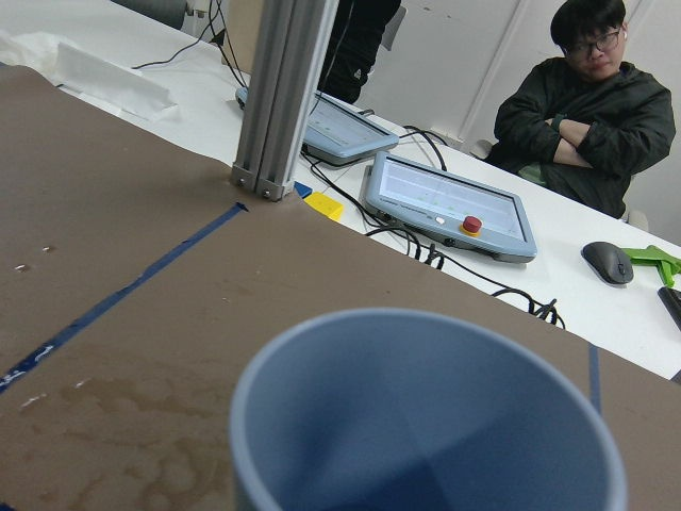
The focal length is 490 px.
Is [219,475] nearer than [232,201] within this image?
Yes

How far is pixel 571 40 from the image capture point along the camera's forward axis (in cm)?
142.8

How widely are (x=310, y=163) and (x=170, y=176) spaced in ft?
1.23

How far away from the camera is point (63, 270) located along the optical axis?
1.290ft

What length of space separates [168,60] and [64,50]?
0.26 meters

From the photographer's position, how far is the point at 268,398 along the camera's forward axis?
16.4 centimetres

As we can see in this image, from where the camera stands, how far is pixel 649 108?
4.527 feet

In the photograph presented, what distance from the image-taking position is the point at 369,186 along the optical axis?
828 millimetres

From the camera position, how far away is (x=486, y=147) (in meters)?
1.61

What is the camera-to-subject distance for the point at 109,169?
1.708 ft

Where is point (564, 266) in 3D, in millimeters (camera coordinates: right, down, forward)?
(387, 22, 856)

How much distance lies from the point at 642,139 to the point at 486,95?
0.99 meters

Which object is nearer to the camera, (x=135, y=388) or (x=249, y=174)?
(x=135, y=388)

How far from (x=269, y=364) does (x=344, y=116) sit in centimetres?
93.7

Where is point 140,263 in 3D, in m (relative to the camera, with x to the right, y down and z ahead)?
(-0.173, 0.008, 0.425)

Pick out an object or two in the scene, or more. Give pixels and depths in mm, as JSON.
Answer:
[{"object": "seated person", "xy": [581, 105], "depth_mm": 1465}]

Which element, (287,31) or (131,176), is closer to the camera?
(287,31)

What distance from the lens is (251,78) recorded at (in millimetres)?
493
